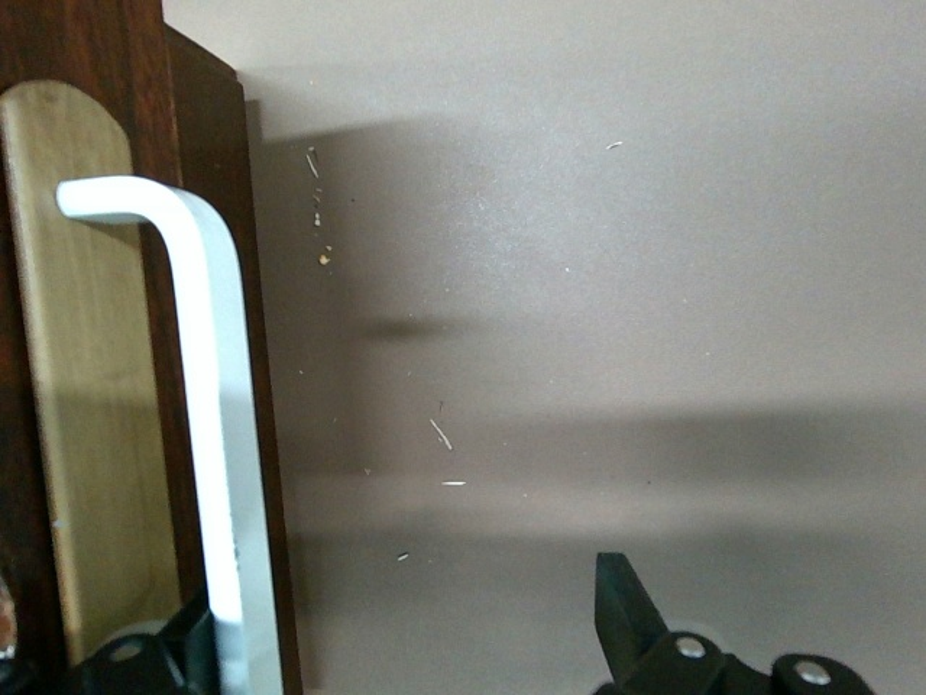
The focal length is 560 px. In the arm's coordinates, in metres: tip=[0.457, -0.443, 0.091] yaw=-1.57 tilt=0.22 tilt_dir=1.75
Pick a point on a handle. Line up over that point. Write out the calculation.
Handle: at (197, 238)
Spot straight below the gripper: (491, 460)
Offset right in the image ≈ -0.033 m
Offset up in the image ≈ 0.092 m
Image right, in the arm's axes = (cos(yaw), sin(yaw)) = (cos(-1.57), sin(-1.57)) = (0.001, -1.000)
Image up, in the arm's axes = (-sin(yaw), cos(yaw)) = (1.000, 0.001)
Move = offset right × image right + offset up × image up = -0.033 × (0.001, -1.000) + 0.092 × (1.000, 0.001) = (0.092, 0.033) m
Goal = tip + move = (0.457, -0.443) + (0.092, 0.033) = (0.549, -0.410) m
Length of the move = √(0.092² + 0.033²) = 0.098 m
Lined up before moving (within 0.02 m)? 0.098 ≥ 0.02, so no
